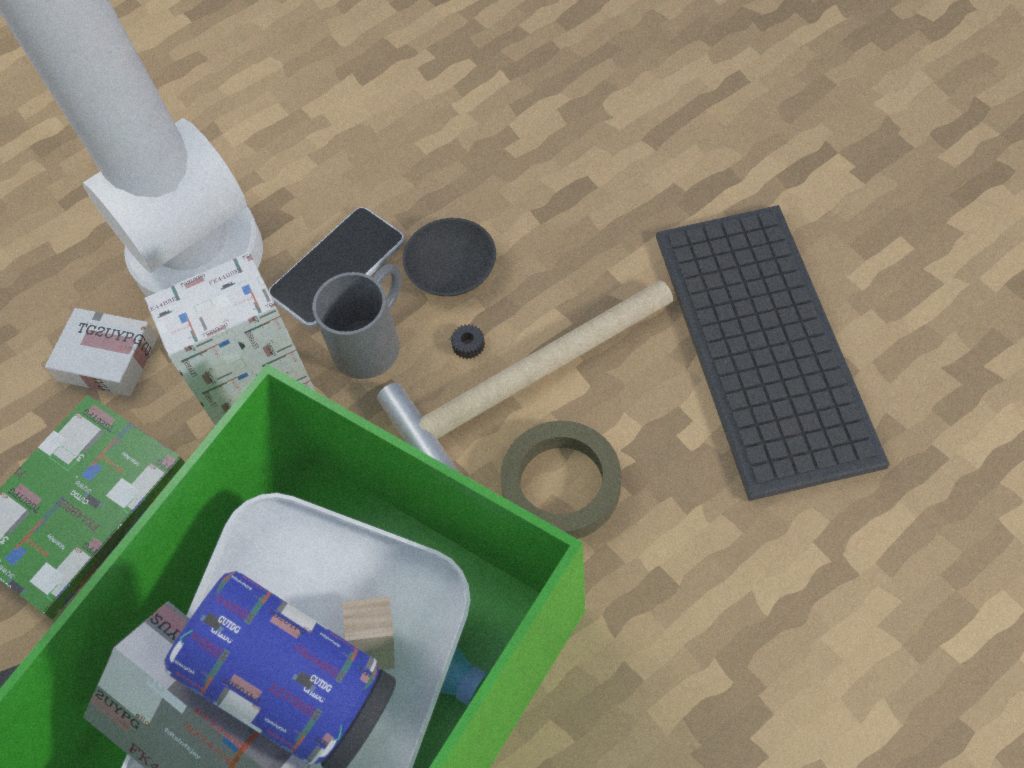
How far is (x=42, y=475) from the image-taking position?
1.051m

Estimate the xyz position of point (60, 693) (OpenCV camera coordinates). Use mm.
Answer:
(-346, 237, 861)

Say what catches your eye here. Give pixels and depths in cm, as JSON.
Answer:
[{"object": "book", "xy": [77, 502], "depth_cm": 103.5}, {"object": "mug", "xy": [353, 312], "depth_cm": 111.2}]

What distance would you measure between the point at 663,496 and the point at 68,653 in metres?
0.513

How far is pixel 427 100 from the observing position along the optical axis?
1.268 meters

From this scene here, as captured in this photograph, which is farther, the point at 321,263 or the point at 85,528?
the point at 321,263

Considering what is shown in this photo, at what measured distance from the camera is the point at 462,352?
43.00 inches

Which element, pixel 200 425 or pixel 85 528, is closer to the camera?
pixel 85 528

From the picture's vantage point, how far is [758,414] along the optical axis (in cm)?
103.4

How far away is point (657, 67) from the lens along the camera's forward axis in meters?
1.268

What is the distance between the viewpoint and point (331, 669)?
0.758 m

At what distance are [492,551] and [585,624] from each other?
0.103 meters

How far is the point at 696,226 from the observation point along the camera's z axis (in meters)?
1.143

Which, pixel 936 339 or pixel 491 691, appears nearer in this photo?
pixel 491 691

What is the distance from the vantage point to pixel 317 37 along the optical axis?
1327 mm

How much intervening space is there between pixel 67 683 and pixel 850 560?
65.2 cm

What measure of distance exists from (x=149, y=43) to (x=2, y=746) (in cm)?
85.0

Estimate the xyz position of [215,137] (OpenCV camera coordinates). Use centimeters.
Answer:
(-33.4, -27.7, 126.3)
